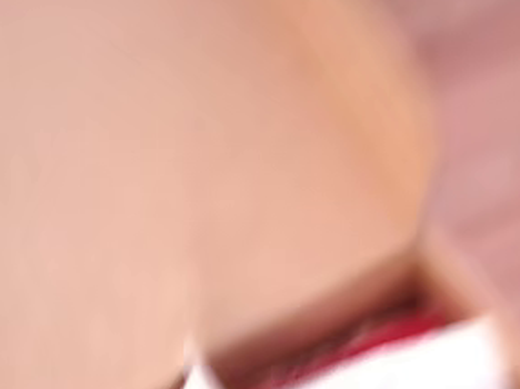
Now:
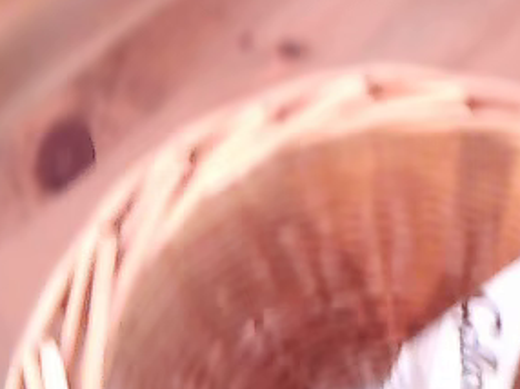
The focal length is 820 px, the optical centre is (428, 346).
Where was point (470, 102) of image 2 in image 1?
out of view
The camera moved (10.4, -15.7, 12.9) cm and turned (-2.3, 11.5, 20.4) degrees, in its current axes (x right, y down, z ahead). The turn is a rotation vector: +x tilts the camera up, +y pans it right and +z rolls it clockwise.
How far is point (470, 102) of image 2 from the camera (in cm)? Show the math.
In image 1: out of view, so can't triangulate
Estimated depth ≈ 22.1 cm
